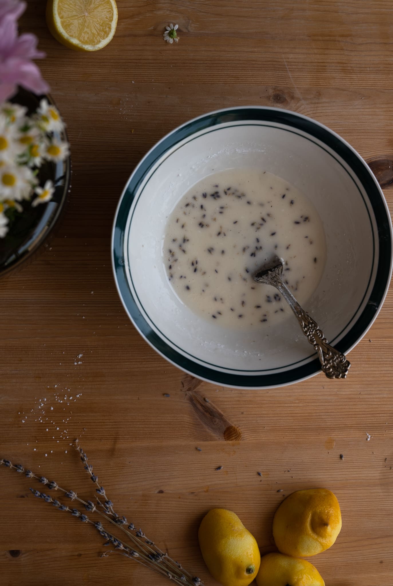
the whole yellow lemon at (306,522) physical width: 6.7 centimetres
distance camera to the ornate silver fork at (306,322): 52.8 centimetres
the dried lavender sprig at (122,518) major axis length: 16.3 centimetres
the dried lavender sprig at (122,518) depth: 56.0 centimetres
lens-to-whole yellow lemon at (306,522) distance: 54.8 centimetres
